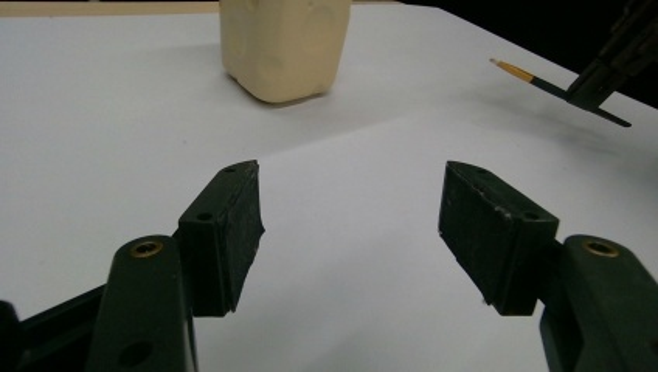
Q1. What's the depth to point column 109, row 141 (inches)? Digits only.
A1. 8

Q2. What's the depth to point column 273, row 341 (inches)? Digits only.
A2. 6

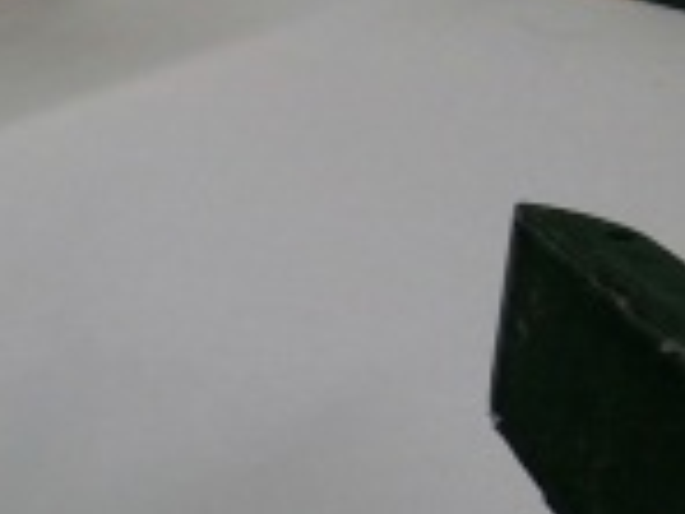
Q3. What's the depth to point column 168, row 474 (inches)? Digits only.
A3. 7

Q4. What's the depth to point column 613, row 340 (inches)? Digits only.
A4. 4

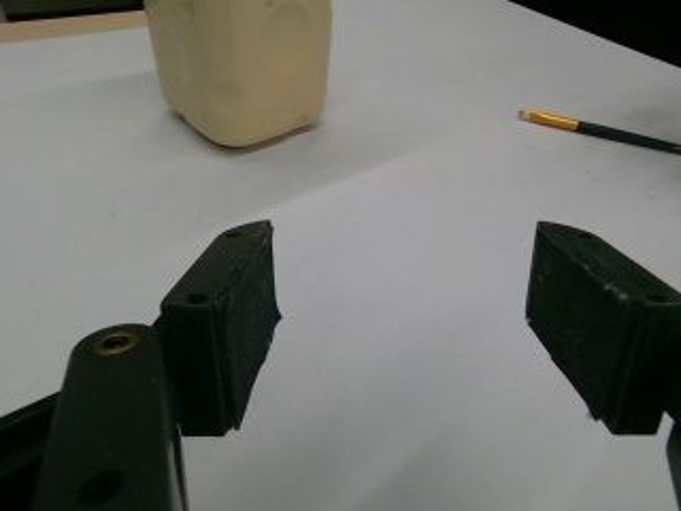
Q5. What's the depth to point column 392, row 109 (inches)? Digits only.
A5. 13

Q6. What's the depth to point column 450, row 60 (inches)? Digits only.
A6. 16

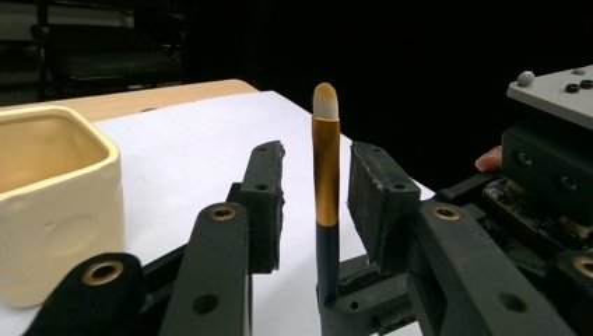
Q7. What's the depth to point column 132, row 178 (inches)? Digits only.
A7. 13

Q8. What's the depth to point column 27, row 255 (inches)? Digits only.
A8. 7

